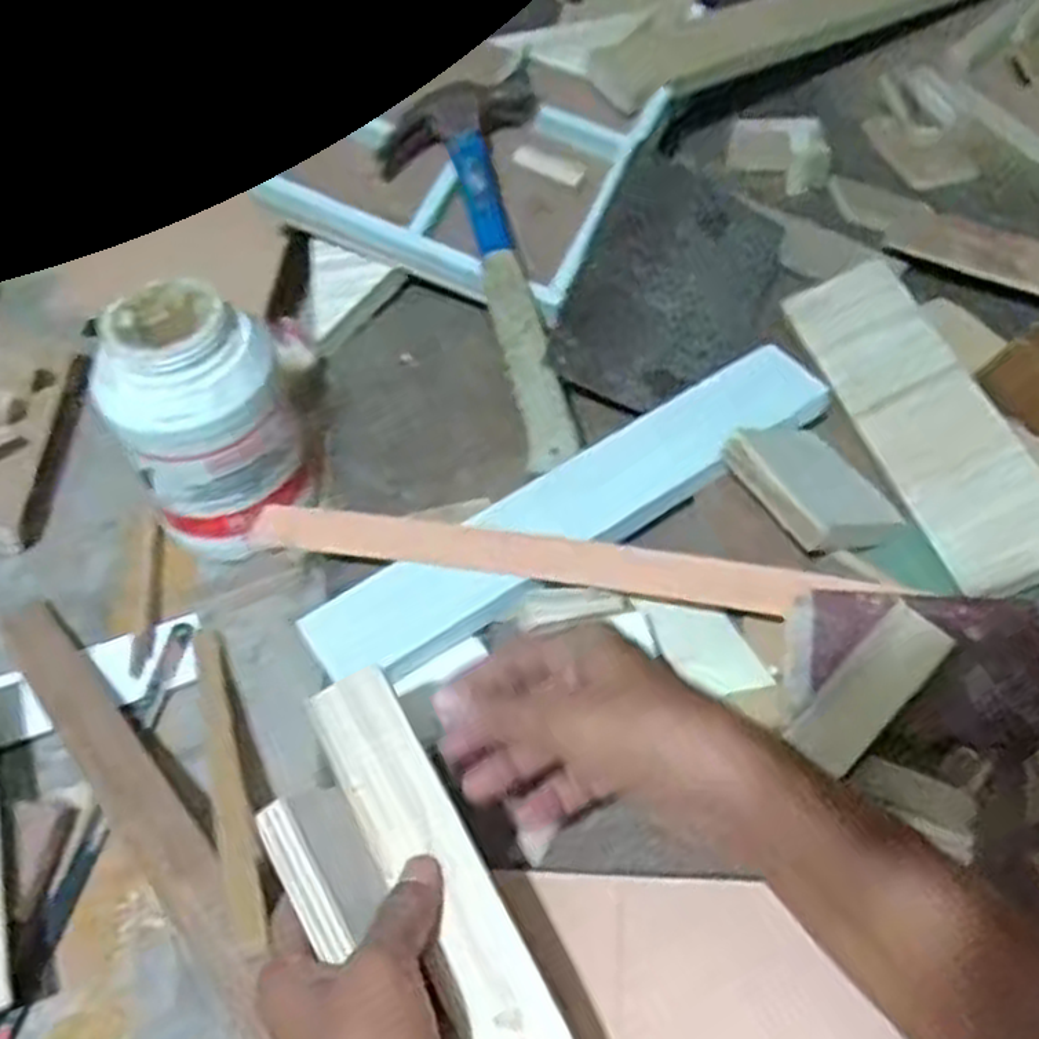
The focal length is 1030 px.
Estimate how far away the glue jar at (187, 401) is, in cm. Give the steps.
Edges: (108, 306), (251, 551)
Actual size across the line of sight ≈ 15.7 cm
Size in the image = √((251 − 108)² + (551 − 306)²) = 284 px
Depth = focal length × actual size ÷ size in the image = 1030 × 15.7 ÷ 284 = 56.9 cm
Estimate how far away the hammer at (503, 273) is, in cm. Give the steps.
Edges: (480, 83), (530, 474)
Actual size across the line of sight ≈ 24.0 cm
Size in the image = √((530 − 480)² + (474 − 83)²) = 394 px
Depth = focal length × actual size ÷ size in the image = 1030 × 24.0 ÷ 394 = 62.7 cm
